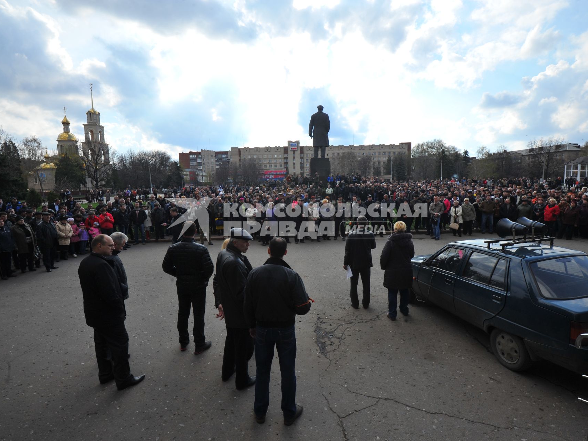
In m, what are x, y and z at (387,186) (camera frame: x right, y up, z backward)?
(6.96, 2.51, -24.70)

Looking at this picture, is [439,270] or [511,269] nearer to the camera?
[511,269]

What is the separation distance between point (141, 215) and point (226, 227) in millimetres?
3408

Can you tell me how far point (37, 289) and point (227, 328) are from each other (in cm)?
685

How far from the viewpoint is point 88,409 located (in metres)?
3.68

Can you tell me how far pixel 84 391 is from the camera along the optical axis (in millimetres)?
4018

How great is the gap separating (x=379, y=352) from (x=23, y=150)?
260 ft

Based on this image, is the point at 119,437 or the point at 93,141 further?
the point at 93,141

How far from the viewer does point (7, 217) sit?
9.50 m

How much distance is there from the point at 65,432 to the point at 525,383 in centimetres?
512

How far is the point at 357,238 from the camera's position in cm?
637

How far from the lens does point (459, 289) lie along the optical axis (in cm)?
513

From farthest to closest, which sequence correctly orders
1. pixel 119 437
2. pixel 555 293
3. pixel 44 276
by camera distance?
pixel 44 276
pixel 555 293
pixel 119 437

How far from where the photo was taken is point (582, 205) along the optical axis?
12.9m

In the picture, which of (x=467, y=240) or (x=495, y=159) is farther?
(x=495, y=159)

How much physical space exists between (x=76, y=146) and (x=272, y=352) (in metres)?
76.5

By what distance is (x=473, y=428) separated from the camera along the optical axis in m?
3.28

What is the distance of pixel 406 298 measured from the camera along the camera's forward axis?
19.5 ft

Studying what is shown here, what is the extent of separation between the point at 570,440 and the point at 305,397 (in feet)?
8.38

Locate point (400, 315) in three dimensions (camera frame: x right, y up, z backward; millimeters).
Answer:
(1965, -1744, -6115)

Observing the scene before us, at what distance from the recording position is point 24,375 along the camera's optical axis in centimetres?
439

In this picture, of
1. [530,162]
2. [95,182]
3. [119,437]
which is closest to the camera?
[119,437]

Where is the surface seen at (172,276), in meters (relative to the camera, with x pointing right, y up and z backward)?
(-3.21, -1.50, -8.82)
